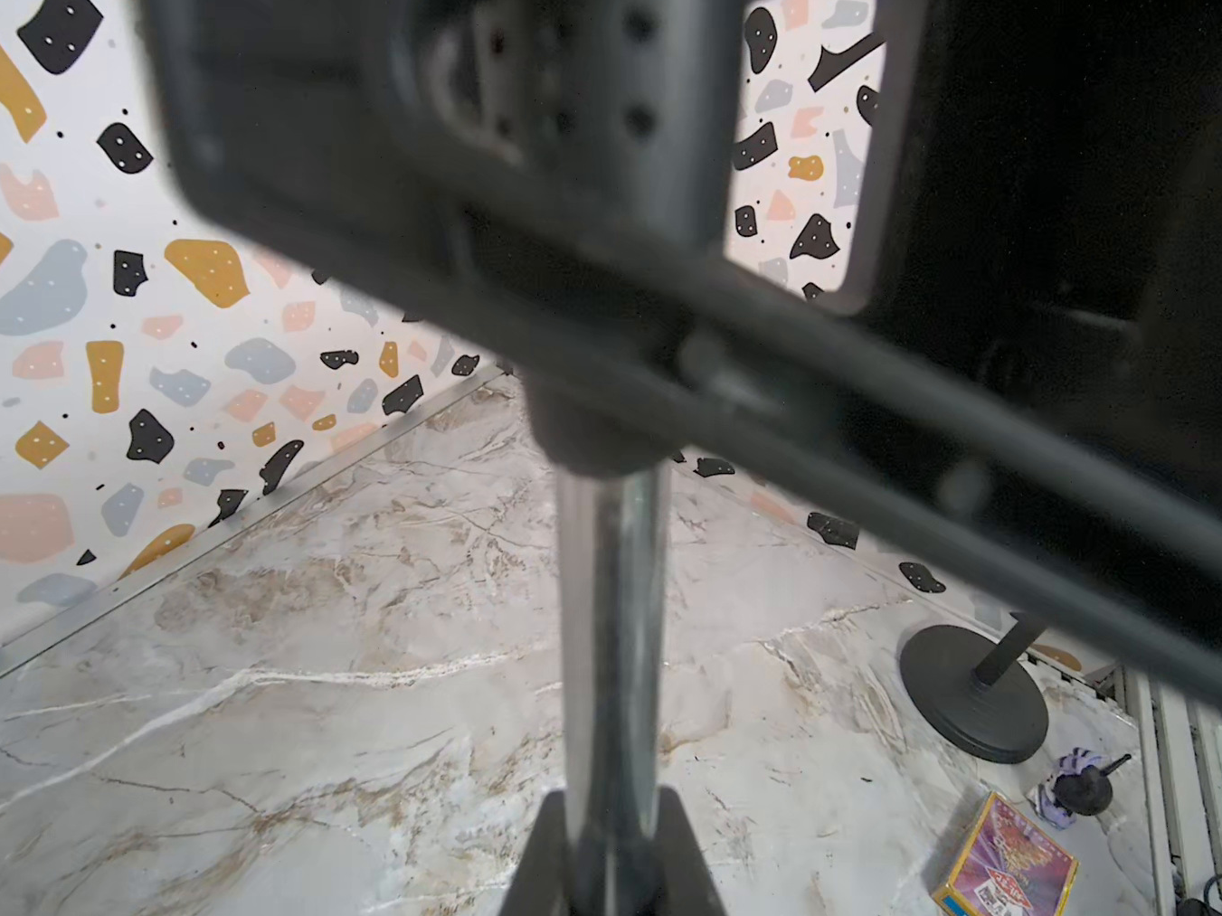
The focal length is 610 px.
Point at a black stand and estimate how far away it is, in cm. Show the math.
Position in the image: (967, 683)
Opposite edges: (907, 692), (1036, 688)
Size in the image = sqrt((1036 - 907)^2 + (692 - 688)^2) = 129 px
True size ≈ 11.2 cm
Depth = focal length * true size / size in the image = 610 * 11.2 / 129 = 53.0 cm
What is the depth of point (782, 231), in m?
0.575
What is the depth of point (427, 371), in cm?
69.5
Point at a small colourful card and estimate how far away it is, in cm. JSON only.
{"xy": [1009, 882], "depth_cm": 39.1}
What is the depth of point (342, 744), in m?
0.402
